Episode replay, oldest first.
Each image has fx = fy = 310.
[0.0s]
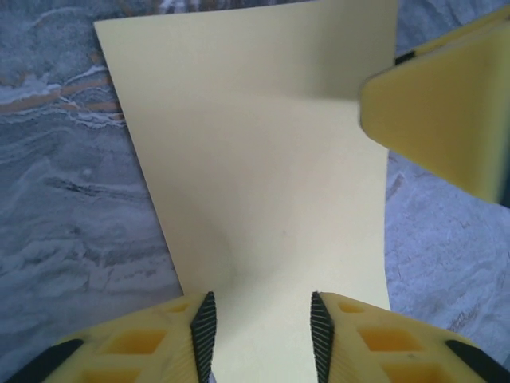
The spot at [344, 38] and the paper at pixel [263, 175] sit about 2.7 inches from each other.
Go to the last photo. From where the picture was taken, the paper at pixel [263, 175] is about 4.3 inches away.
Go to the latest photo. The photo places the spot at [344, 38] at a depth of 5.0 inches.
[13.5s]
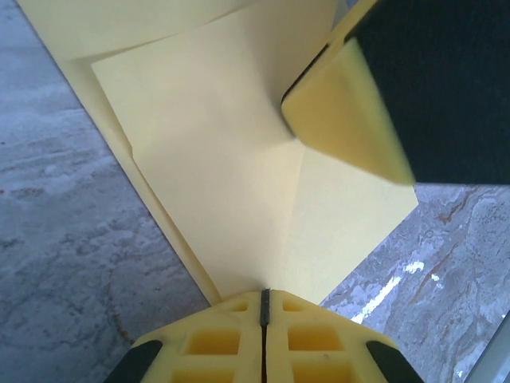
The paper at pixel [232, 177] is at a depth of 3.5 inches.
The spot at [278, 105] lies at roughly 3.8 inches from the camera.
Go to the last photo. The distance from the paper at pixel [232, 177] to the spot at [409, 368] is 2.4 inches.
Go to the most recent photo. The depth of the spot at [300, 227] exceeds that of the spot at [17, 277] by 1.4 inches.
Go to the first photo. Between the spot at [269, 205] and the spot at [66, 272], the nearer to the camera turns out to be the spot at [66, 272].
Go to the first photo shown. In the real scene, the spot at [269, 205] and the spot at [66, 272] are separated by 2.5 inches, point to point.
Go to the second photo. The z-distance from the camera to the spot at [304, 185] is 4.0 inches.
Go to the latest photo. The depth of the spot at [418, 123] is 2.4 inches.
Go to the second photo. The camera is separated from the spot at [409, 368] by 2.2 inches.
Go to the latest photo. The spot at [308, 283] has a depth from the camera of 4.1 inches.
